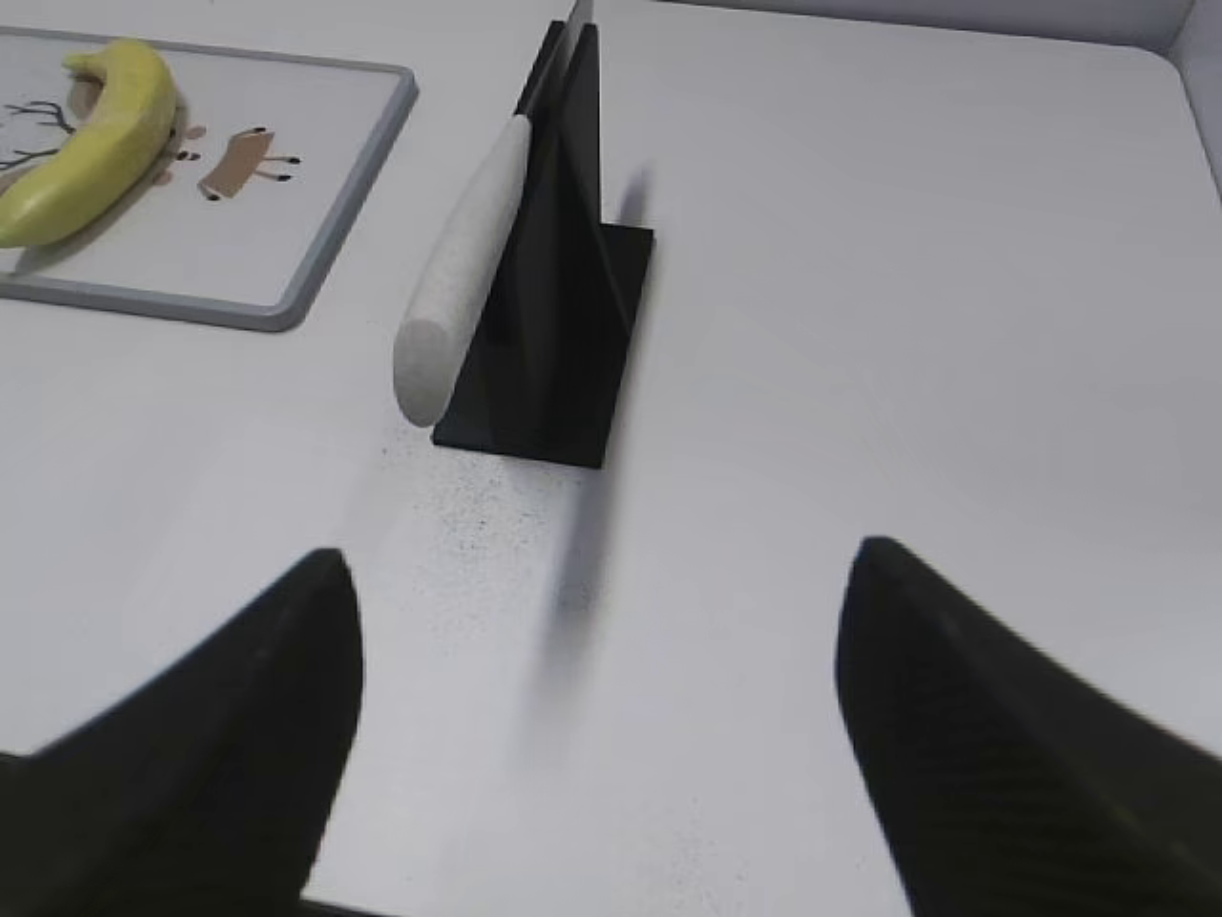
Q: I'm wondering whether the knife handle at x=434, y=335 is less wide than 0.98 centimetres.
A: no
